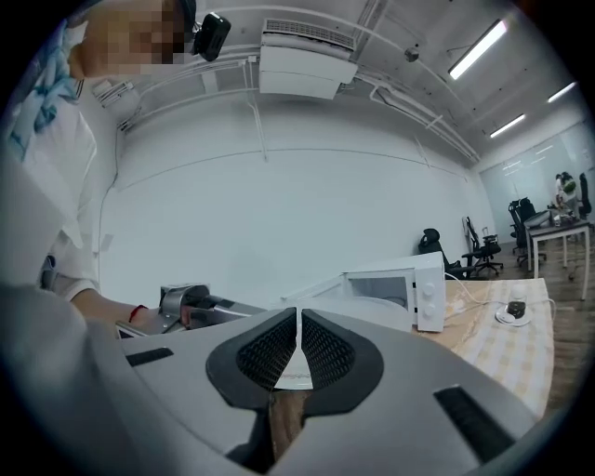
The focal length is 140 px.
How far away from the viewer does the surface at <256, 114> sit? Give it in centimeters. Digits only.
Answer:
114.6
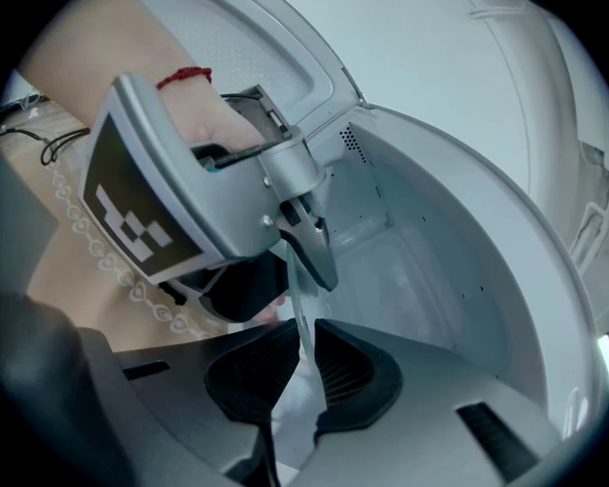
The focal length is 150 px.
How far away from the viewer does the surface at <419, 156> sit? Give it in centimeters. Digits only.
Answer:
7.3
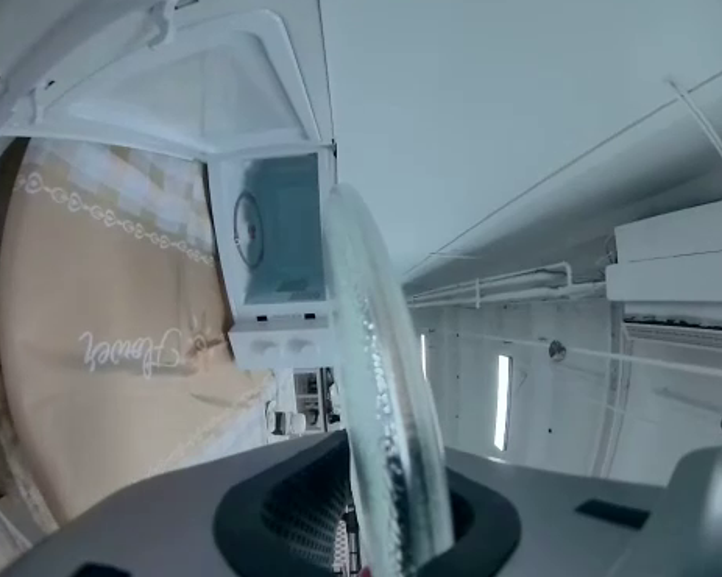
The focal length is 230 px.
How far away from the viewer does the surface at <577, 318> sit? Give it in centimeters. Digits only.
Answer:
215.0
